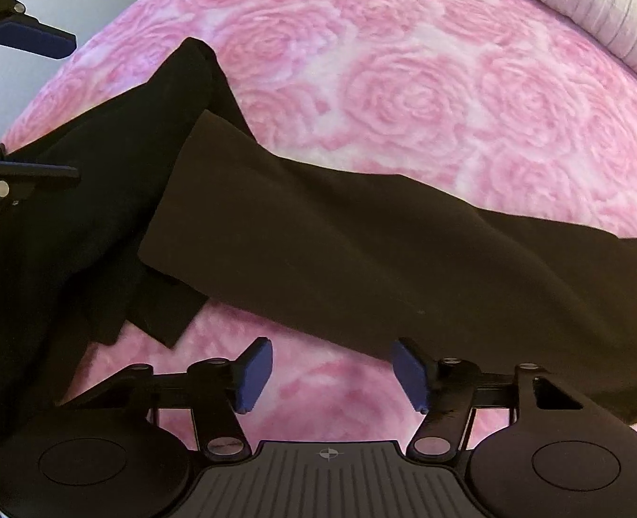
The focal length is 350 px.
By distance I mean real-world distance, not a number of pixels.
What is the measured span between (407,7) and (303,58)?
153 mm

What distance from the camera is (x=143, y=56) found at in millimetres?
291

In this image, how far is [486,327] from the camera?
21.0 cm

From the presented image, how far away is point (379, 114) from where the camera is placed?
270 millimetres

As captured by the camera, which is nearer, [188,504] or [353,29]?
[188,504]

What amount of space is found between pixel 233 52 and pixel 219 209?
7.80 inches

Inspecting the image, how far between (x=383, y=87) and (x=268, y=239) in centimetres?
18.0

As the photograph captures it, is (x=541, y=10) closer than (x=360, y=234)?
No

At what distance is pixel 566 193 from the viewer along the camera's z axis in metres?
0.25

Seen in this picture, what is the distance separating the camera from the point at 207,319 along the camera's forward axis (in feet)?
0.72

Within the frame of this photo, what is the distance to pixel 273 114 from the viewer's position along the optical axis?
0.27 m

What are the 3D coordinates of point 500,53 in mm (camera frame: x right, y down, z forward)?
(195, -222, 295)

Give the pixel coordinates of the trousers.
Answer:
(376, 253)

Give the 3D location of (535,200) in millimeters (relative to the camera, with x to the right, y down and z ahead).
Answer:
(177, -48, 246)

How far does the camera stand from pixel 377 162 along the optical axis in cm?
25.7

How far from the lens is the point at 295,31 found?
11.83 inches

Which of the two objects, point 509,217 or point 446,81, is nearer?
point 509,217

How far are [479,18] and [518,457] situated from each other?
0.44m
